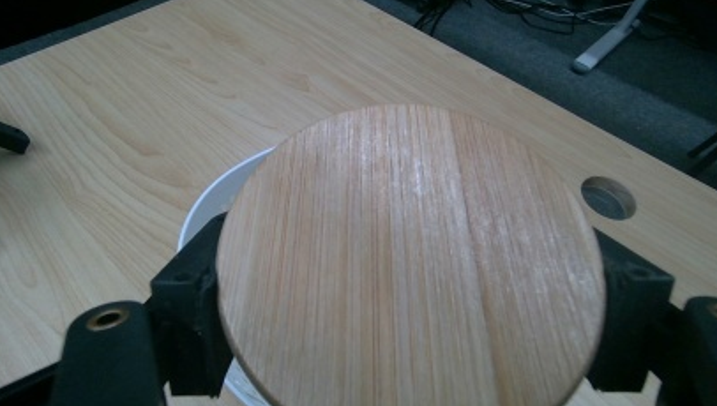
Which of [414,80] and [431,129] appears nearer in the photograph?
[431,129]

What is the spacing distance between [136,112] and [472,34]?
1.462 m

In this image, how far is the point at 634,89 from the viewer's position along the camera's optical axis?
1.386 metres

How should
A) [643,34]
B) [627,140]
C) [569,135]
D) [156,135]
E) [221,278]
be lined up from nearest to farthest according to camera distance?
[221,278]
[156,135]
[569,135]
[627,140]
[643,34]

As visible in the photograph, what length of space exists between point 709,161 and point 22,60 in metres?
1.617

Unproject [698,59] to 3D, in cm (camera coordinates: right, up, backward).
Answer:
(133.6, 56.6, -151.3)

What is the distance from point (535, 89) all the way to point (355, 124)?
147.9cm

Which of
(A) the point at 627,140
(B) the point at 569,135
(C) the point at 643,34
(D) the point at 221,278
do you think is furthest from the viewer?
(C) the point at 643,34

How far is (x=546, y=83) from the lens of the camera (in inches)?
54.41

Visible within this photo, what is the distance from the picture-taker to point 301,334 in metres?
0.061

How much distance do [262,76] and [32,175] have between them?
228 mm

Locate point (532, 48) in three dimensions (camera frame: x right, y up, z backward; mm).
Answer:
(681, 606, -1499)

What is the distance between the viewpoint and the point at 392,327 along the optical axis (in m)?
0.061

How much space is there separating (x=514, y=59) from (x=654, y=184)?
125.8 cm

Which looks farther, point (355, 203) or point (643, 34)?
point (643, 34)

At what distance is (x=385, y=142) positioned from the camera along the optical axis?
82 millimetres

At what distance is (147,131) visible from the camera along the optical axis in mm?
361

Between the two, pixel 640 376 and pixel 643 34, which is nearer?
pixel 640 376

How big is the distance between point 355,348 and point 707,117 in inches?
69.82

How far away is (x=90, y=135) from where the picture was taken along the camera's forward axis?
356 mm

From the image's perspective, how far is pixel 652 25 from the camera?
1635mm

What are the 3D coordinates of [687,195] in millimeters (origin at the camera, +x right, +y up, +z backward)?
(305, 7, -356)

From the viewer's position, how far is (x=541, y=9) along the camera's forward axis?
65.41 inches
